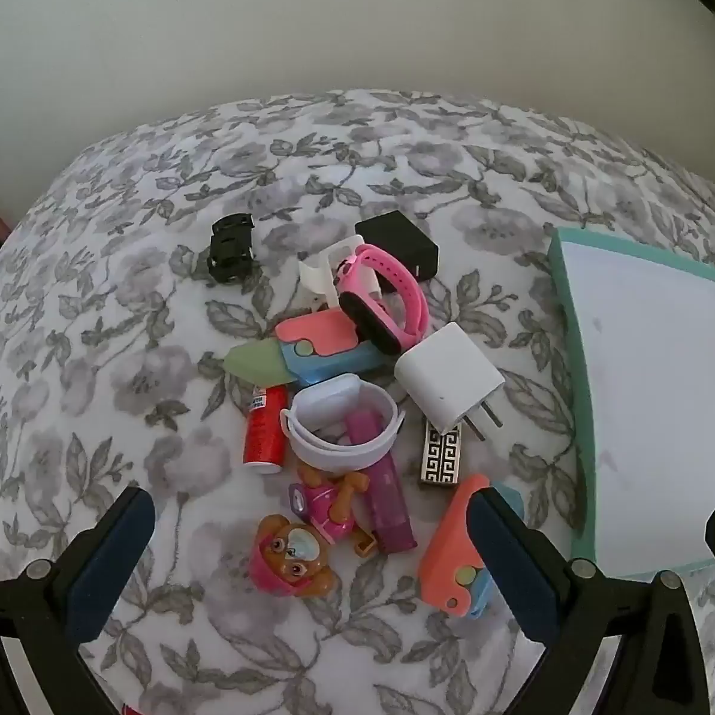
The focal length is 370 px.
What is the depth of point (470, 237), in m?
0.249
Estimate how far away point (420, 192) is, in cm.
27.9
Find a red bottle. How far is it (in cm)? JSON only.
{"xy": [264, 431], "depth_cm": 20.0}
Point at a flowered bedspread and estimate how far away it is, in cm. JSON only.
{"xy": [71, 309], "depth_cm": 32.1}
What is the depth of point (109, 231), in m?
0.367
